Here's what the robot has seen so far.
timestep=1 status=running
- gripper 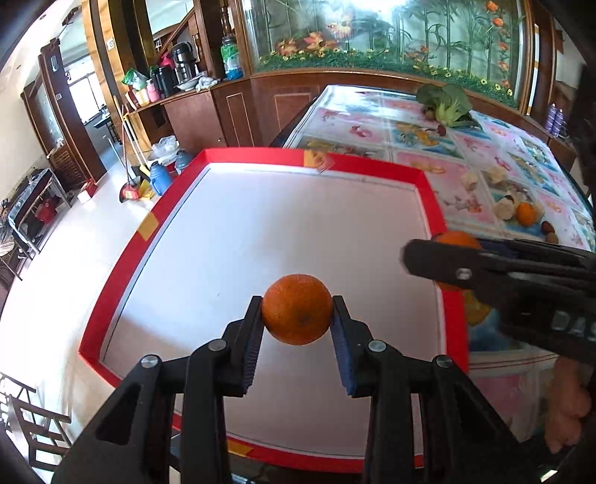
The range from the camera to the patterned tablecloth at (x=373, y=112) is 406 millimeters.
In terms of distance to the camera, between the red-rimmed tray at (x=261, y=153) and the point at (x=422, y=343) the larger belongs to the red-rimmed tray at (x=261, y=153).
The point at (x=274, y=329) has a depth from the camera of 101 millimeters.
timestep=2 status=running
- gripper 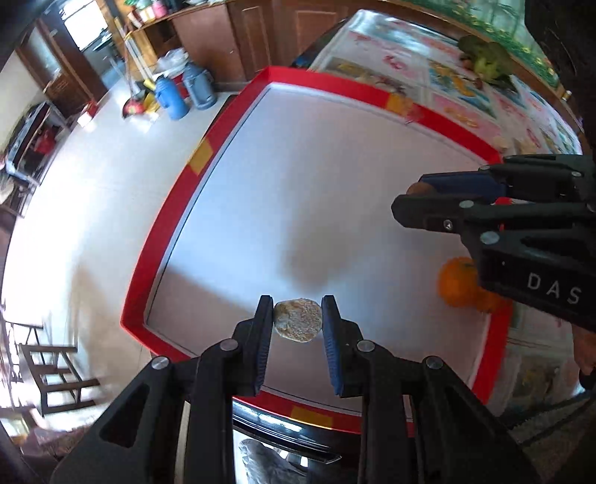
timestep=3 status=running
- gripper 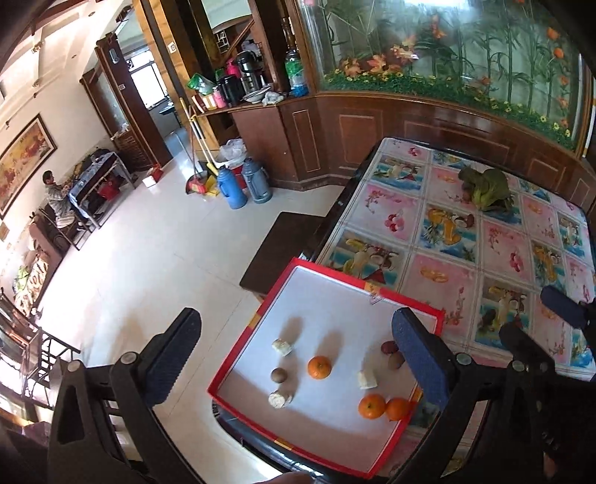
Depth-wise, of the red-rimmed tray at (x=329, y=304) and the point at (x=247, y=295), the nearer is the red-rimmed tray at (x=329, y=304).
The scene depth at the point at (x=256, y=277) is 752 millimeters.
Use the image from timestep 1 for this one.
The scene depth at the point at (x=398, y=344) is 129 millimeters.
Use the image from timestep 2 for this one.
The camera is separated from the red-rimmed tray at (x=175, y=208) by 146 millimeters.
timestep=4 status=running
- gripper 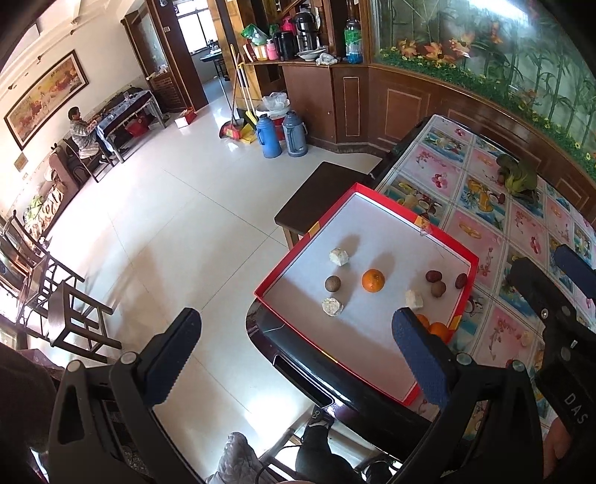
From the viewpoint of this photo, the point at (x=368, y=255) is 346 millimeters away.
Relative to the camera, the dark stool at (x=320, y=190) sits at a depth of 817 millimeters.
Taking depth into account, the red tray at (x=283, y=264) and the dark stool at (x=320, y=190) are 542 millimeters apart.
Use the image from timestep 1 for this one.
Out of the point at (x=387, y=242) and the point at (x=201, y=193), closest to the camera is the point at (x=387, y=242).
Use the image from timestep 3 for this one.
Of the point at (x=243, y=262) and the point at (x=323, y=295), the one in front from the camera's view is the point at (x=323, y=295).
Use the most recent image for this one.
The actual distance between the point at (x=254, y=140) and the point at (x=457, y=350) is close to 2133 millimeters.
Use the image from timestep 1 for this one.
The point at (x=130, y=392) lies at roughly 46 millimeters from the camera.
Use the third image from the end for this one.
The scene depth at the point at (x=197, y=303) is 142 millimeters.
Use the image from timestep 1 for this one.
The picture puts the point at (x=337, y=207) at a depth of 212 millimeters.
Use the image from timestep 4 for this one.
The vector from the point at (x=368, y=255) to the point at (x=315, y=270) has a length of 86 millimeters.
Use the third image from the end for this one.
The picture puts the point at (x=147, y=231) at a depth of 1024 millimeters.
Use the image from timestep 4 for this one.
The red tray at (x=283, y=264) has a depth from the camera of 337 millimeters.
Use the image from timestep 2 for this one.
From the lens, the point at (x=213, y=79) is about 1202 millimeters away.
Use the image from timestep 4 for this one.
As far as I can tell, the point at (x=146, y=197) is 1810 millimeters from the camera.
